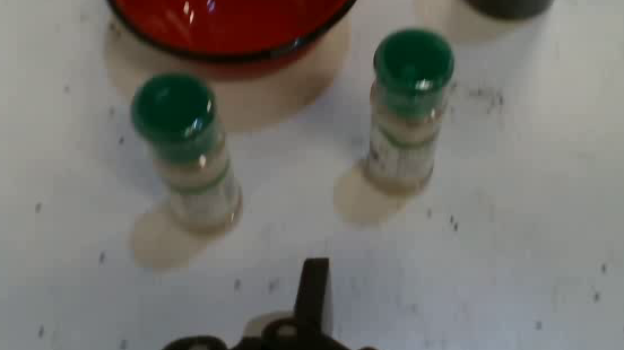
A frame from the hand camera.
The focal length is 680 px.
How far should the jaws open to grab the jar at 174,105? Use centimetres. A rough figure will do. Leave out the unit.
3
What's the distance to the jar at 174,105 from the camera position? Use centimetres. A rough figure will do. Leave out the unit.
30
